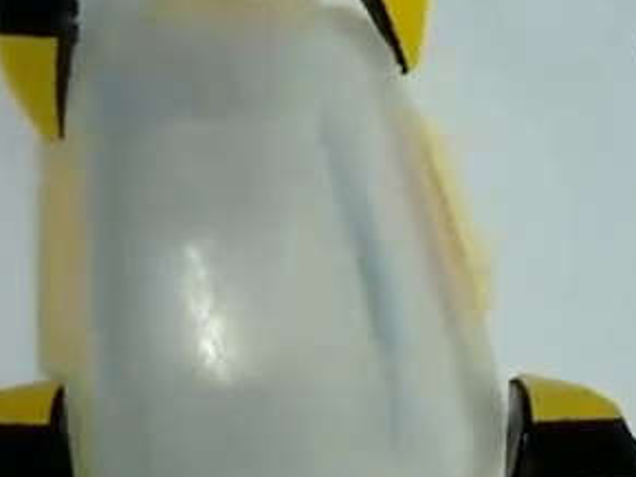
1. Has the point at [181, 363] got more than 28 cm of space between it and the camera? Reply YES or NO.
NO.
2. which of the point at [593, 286] and the point at [80, 383] does the camera see from farther away
point at [593, 286]
3. Using depth, how far is the point at [80, 383] from the point at [181, 363] in cm? A rough figure will do. Just the number.
4
4. What's the distance to the point at [452, 383] from the camera position in cm? A rough figure will do. Just the number.
18
5. For this image, is the camera closer to the point at [452, 115] or not, when compared with the point at [588, 376]? Reply YES or NO.
NO.
6. depth from camera for the point at [150, 119]
[cm] A rough figure will do. Just the number.
19
